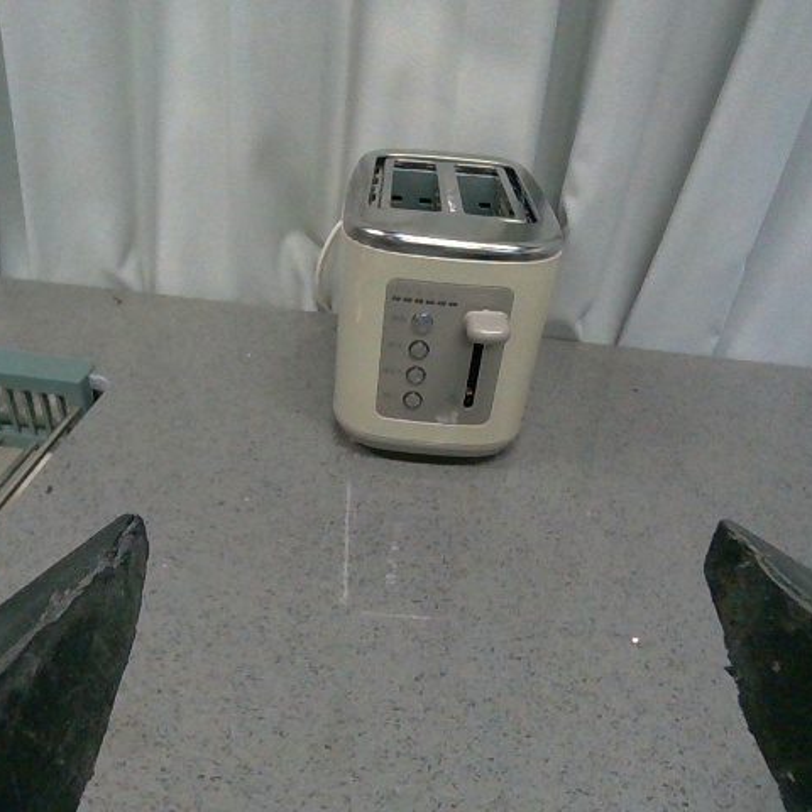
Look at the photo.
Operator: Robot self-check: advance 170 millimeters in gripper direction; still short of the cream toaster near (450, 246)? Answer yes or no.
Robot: yes
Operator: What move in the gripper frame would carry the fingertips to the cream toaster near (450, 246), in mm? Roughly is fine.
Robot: 51 millimeters right, 52 millimeters down and 348 millimeters forward
